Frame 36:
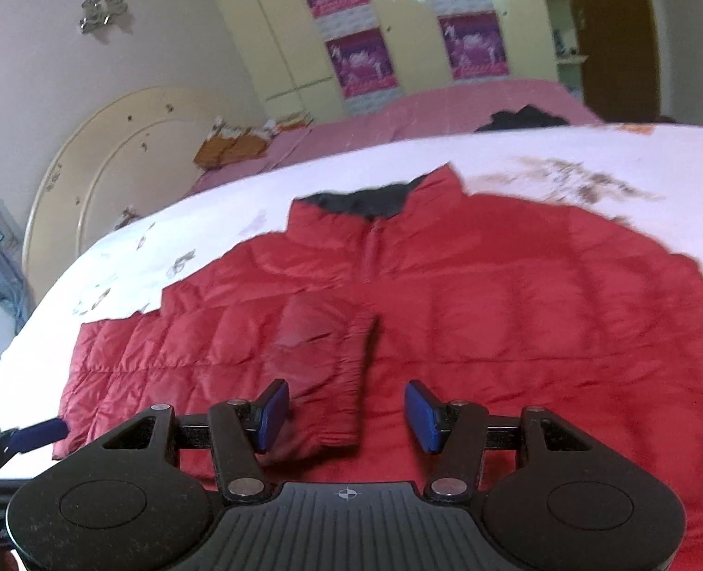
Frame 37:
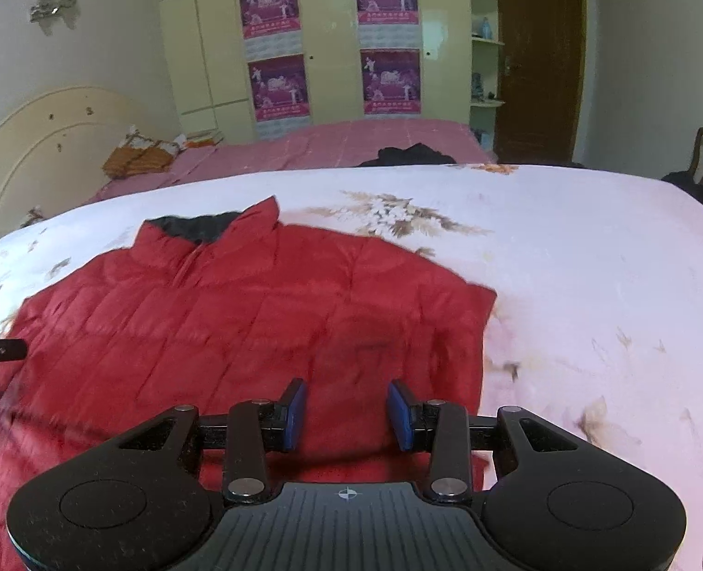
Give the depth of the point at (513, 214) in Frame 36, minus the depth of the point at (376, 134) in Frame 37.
-128.7 centimetres
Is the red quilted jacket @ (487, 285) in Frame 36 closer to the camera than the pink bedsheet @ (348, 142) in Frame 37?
yes
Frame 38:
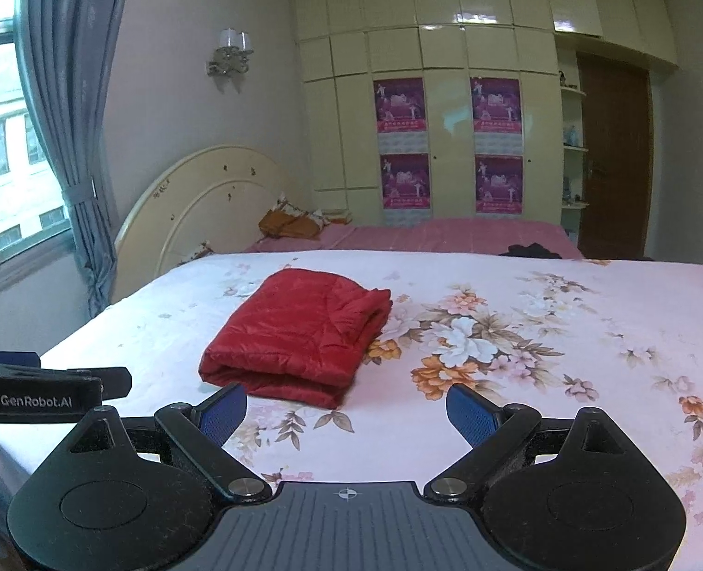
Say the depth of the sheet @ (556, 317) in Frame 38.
55.5 centimetres
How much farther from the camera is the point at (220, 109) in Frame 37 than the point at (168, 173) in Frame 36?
68.0 centimetres
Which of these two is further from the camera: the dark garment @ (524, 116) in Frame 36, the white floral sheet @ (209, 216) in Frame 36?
the dark garment
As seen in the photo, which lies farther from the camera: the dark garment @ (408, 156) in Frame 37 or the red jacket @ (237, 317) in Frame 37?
the dark garment
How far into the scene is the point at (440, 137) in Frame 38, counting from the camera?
241.0 centimetres
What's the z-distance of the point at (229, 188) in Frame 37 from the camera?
48.9 centimetres
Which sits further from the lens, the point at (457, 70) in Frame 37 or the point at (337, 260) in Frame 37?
the point at (457, 70) in Frame 37
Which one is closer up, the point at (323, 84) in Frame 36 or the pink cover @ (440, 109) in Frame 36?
the pink cover @ (440, 109) in Frame 36
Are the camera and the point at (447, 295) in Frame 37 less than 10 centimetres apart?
no
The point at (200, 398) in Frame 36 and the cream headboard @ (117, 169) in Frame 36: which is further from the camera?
the cream headboard @ (117, 169) in Frame 36
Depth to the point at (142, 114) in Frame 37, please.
164.9 centimetres
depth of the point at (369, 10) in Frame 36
169.2 centimetres
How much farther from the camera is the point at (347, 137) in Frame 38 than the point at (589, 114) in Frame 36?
157.8 centimetres
